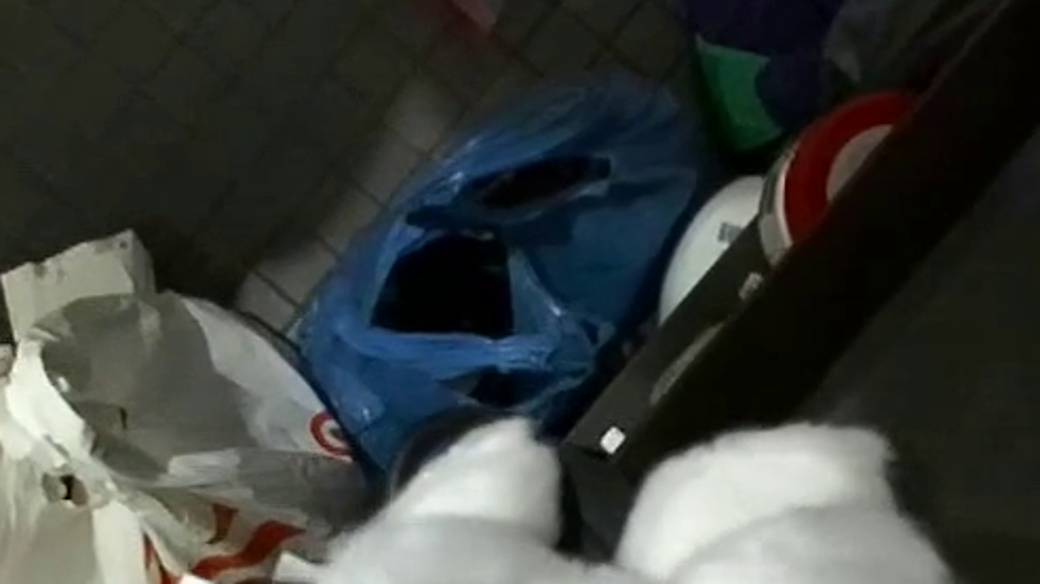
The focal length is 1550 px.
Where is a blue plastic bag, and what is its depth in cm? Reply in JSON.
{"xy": [482, 302], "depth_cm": 106.2}
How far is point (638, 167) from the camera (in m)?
0.975
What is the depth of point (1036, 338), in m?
0.276
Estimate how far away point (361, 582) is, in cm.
22.3
